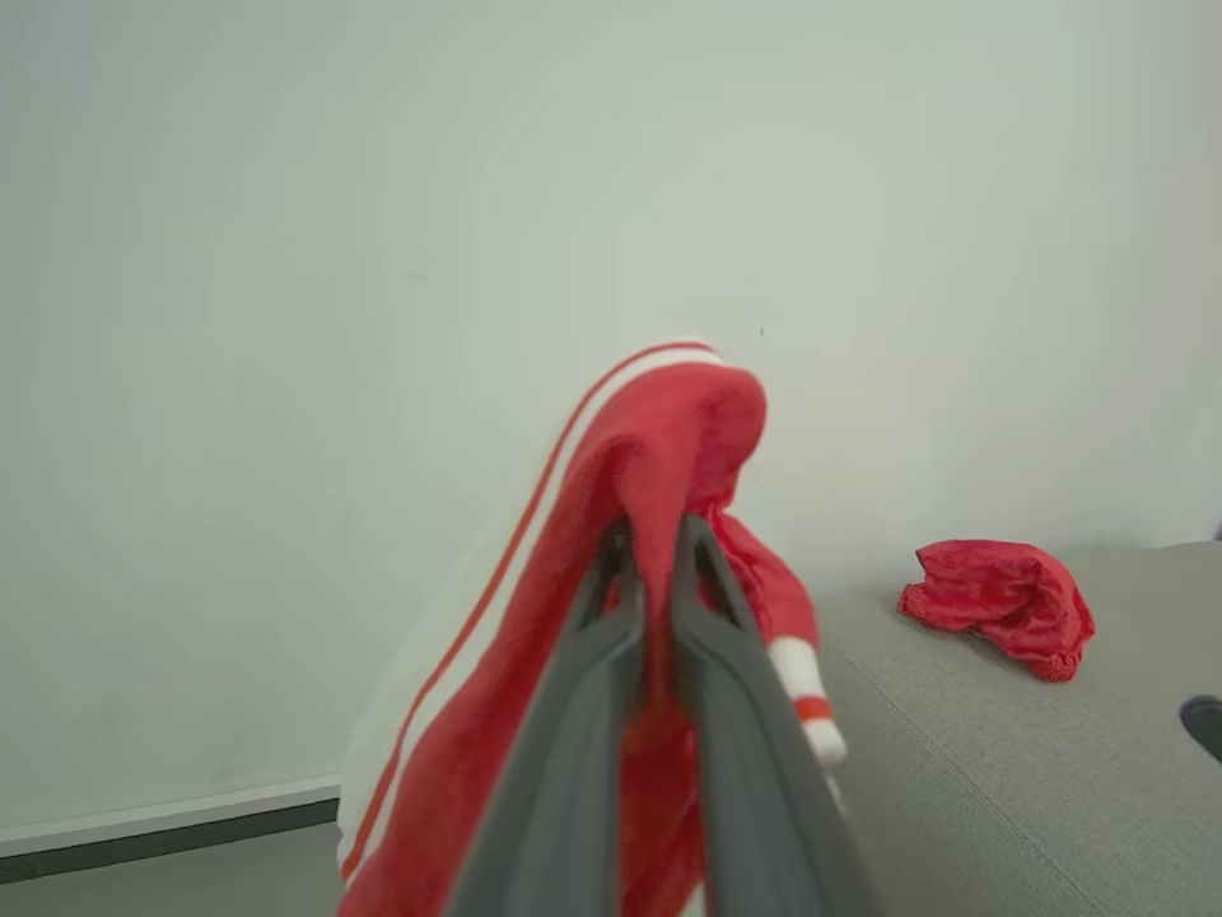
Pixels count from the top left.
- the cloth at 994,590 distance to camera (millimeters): 602
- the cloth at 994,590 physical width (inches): 3.9
